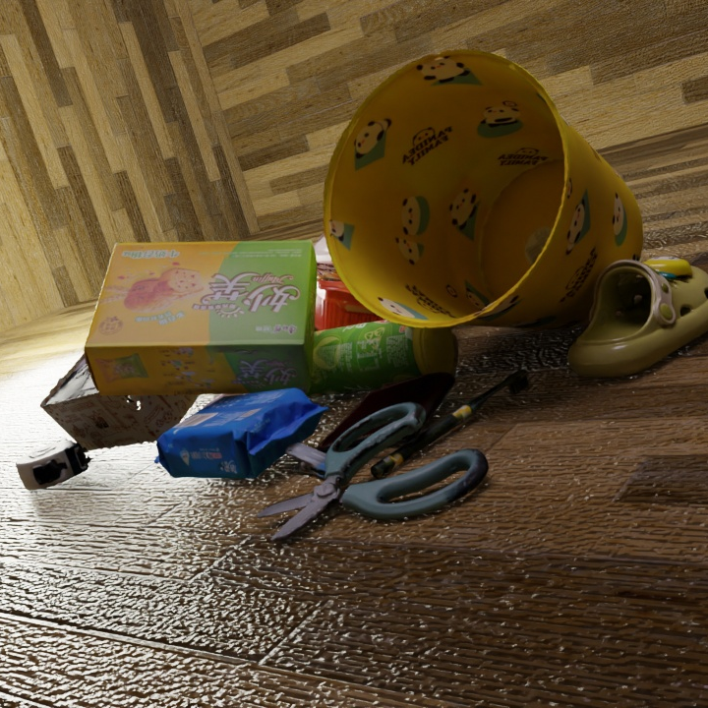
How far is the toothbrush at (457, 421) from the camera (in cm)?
73.1
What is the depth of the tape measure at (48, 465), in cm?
95.1
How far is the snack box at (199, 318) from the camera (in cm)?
89.2
